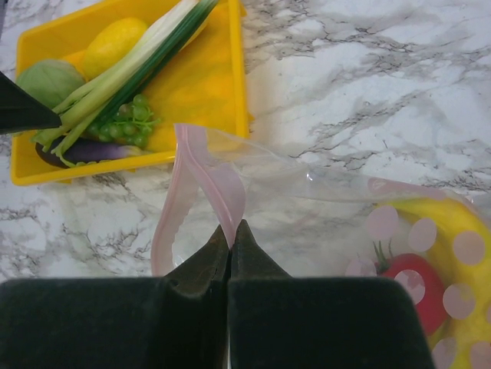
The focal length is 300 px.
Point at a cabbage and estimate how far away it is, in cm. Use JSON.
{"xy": [51, 78], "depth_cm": 41.2}
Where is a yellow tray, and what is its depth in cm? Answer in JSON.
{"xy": [198, 88], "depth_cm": 42.2}
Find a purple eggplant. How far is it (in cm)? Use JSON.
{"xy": [86, 150], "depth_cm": 42.1}
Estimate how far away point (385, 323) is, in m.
0.031
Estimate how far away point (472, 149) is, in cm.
30.7
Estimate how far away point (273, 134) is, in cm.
38.0
